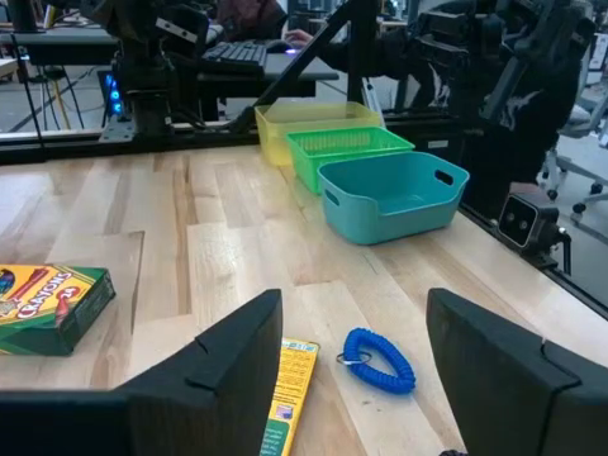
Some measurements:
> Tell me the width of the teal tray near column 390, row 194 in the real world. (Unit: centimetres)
That'd be about 15.0 centimetres.
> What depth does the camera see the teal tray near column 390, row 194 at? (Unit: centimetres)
Roughly 50.4 centimetres.
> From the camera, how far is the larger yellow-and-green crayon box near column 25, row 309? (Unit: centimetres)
28.8 centimetres from the camera.
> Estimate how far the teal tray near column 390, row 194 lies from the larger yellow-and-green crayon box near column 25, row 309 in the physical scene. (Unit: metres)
It comes to 0.379 metres.
